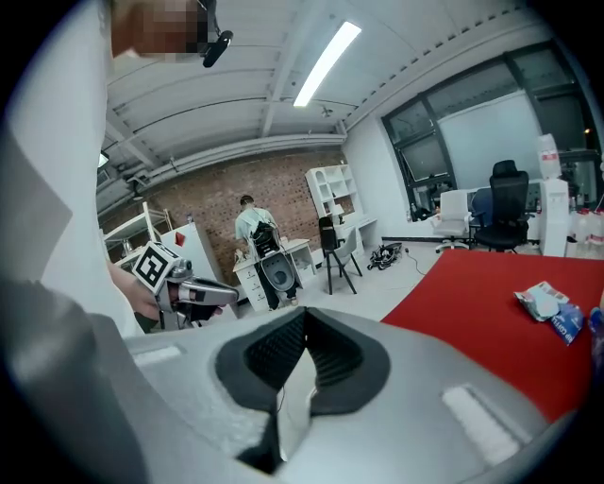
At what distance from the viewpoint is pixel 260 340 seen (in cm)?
7.1

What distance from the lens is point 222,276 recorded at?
2088mm

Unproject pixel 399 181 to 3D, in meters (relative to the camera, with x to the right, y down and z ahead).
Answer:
(1.853, -1.105, 2.358)

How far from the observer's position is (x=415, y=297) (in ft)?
1.185

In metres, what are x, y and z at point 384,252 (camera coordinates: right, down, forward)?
(1.304, 0.245, 2.127)

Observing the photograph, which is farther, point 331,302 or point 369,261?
point 369,261

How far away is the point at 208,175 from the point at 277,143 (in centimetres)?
133.3

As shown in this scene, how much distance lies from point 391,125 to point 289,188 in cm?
253.8

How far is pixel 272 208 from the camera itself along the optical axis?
2.533m

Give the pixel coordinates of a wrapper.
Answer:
(547, 302)

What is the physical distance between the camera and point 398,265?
188.9 cm

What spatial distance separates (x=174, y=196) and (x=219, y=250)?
3.996 ft

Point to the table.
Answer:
(491,302)

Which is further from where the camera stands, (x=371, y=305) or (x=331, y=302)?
(x=331, y=302)

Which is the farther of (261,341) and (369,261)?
(369,261)

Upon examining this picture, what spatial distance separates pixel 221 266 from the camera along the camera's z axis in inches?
86.89

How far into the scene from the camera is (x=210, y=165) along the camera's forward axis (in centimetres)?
205.4

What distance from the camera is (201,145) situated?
73.25 inches

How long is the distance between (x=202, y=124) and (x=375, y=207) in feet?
11.579
